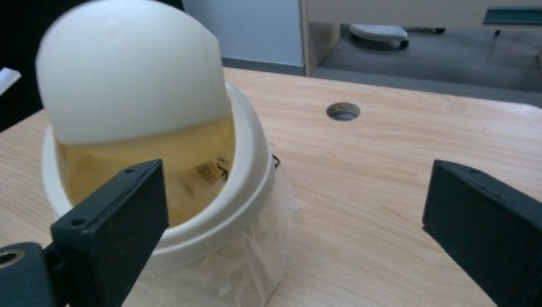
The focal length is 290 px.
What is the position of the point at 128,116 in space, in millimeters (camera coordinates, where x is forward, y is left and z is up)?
(137, 67, 17)

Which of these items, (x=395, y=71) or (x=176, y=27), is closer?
(x=176, y=27)

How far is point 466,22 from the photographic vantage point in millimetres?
1162

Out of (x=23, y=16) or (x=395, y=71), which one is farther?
(x=395, y=71)

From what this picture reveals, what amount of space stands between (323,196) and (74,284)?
27.6 centimetres

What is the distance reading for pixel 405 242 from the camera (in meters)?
0.266

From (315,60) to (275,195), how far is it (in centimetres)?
161.9

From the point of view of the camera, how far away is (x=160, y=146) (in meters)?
0.152

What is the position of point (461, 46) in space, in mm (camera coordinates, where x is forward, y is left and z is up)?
(1697, -1118, 633)

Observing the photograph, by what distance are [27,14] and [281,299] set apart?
1.463 m

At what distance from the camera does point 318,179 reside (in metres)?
0.336

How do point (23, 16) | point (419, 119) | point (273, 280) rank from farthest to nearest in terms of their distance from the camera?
point (23, 16)
point (419, 119)
point (273, 280)

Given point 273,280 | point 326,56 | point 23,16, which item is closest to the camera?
point 273,280

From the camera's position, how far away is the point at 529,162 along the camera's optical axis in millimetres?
314

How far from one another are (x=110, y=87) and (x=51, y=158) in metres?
0.058

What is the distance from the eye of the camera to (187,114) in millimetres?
144

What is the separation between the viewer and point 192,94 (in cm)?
14.2

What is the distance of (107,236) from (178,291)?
12.4cm

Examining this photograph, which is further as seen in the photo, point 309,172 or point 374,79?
point 374,79

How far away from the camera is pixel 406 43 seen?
1792 millimetres

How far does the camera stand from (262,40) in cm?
166.3

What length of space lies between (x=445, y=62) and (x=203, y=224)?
6.018 feet

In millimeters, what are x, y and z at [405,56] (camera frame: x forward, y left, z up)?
(1691, -784, 566)
